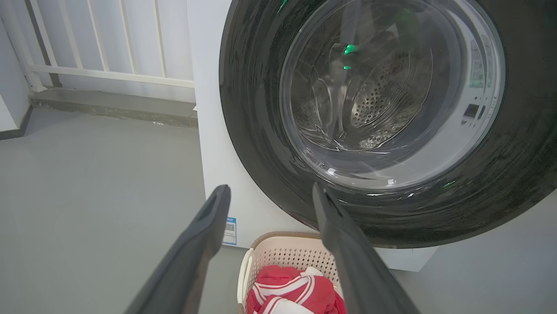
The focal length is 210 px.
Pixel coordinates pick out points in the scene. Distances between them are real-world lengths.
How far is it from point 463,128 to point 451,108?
0.148 ft

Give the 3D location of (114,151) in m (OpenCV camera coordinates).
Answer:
(-0.710, 0.003, 0.932)

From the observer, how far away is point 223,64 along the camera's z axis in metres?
0.314

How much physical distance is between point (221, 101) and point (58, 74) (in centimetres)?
159.6

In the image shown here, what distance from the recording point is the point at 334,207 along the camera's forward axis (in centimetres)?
8.6

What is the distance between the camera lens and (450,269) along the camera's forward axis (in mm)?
589

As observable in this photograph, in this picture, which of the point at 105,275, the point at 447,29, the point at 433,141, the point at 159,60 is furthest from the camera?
the point at 159,60

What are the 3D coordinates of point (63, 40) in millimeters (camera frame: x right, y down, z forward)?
(-1160, -600, 1108)

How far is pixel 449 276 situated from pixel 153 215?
34.04 inches

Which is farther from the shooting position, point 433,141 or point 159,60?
point 159,60

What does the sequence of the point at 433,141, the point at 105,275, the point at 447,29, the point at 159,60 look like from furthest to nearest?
the point at 159,60 → the point at 105,275 → the point at 433,141 → the point at 447,29

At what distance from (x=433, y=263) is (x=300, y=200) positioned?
49.3 centimetres

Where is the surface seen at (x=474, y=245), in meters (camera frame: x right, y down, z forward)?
(0.634, 0.304, 0.669)

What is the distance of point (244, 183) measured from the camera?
18.02 inches

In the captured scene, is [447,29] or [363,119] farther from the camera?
[363,119]

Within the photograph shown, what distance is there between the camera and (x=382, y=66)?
35.0 cm

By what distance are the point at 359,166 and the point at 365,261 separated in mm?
389

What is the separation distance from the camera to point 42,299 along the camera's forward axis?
16.86 inches

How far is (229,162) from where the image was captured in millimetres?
432

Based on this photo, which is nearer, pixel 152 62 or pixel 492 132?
pixel 492 132

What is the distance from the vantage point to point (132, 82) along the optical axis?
1231mm

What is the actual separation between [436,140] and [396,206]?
0.456 feet

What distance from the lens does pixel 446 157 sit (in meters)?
0.385
